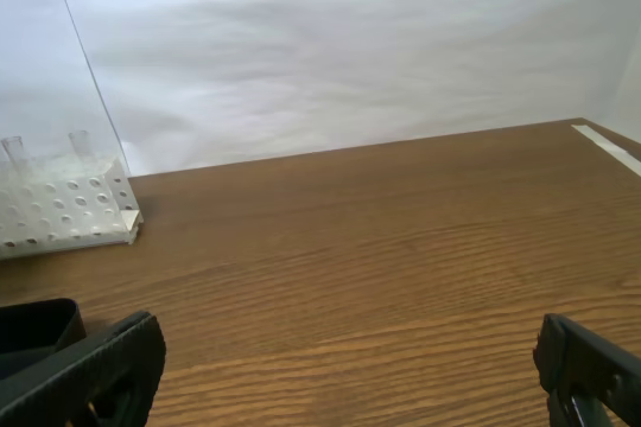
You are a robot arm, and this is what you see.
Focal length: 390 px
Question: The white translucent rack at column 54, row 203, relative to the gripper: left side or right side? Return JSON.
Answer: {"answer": "left"}

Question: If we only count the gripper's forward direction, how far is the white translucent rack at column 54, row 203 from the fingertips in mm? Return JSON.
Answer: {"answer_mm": 261}

